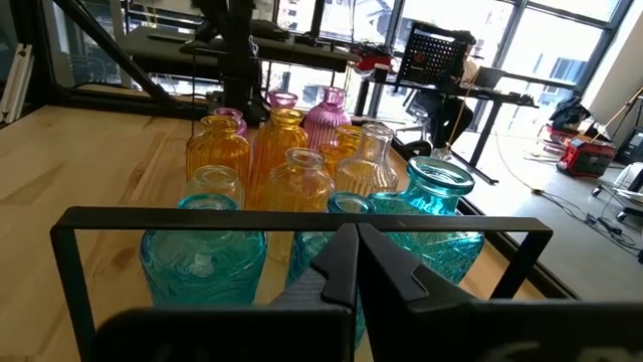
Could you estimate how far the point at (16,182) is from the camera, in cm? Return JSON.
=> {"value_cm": 39.9}
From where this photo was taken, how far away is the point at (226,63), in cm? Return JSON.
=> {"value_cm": 65.8}
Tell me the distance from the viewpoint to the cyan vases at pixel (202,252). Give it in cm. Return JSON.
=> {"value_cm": 18.5}
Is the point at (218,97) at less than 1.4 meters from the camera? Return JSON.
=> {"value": true}
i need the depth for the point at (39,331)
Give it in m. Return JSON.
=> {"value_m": 0.245}
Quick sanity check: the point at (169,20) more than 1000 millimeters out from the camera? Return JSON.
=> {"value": true}
